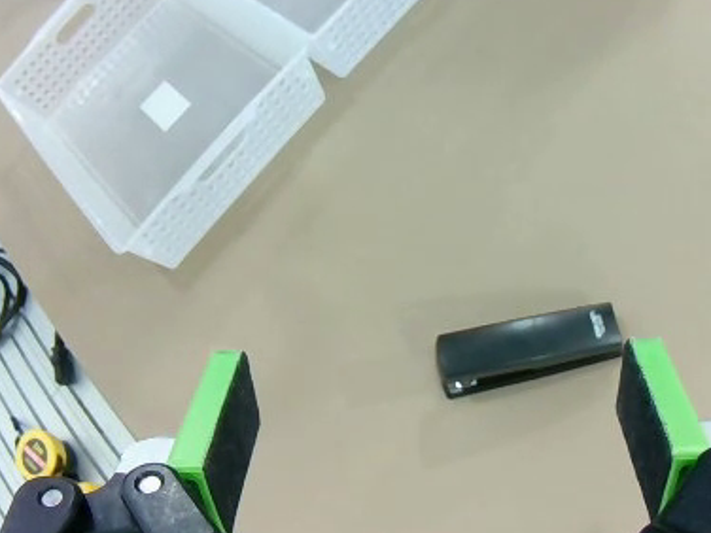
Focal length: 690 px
The true length of the rigid stapler, not its pixel size, is 11.4 centimeters.
